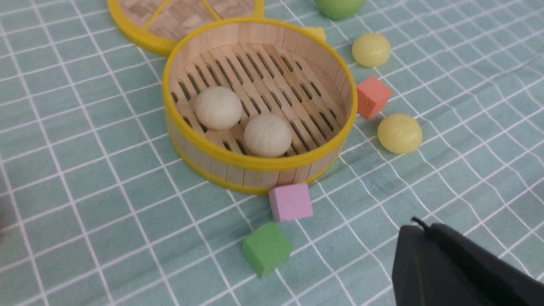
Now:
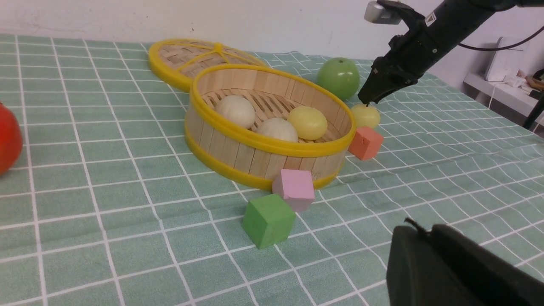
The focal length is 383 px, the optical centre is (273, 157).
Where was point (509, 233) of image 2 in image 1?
[522, 192]
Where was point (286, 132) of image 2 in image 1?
[277, 136]
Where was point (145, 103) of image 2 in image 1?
[119, 90]
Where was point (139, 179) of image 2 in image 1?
[131, 211]
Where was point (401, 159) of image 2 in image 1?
[412, 105]
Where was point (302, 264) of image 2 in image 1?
[303, 291]
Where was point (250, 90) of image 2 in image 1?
[235, 44]
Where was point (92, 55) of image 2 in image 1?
[44, 19]
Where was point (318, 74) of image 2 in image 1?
out of view
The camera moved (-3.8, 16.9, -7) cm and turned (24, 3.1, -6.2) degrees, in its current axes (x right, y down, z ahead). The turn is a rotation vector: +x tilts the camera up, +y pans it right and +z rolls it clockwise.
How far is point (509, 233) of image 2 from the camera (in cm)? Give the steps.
Match in image 1: (522, 192)
Lens distortion: small
Corrected for the turn = (522, 192) rotated by (-24, -3.1, 6.2) degrees = (514, 397)
Parallax in y = 397 - 233 = 164 px
Pixels from centre = 397 - 157 = 240 px
Depth = (focal length * move down - pixels from centre * move ahead) / parallax = (383 * 16.9 - 240 * (-7)) / 164 = (6472.7 - (-1680)) / 164 = 8152.7 / 164 = 49.7 cm
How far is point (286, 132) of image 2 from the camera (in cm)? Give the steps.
Match in image 1: (277, 136)
Lens distortion: small
Corrected for the turn = (277, 136) rotated by (-24, -3.1, 6.2) degrees = (249, 302)
Parallax in y = 302 - 132 = 170 px
Pixels from centre = 302 - 157 = 145 px
Depth = (focal length * move down - pixels from centre * move ahead) / parallax = (383 * 16.9 - 145 * (-7)) / 170 = (6472.7 - (-1015)) / 170 = 7487.7 / 170 = 44.0 cm
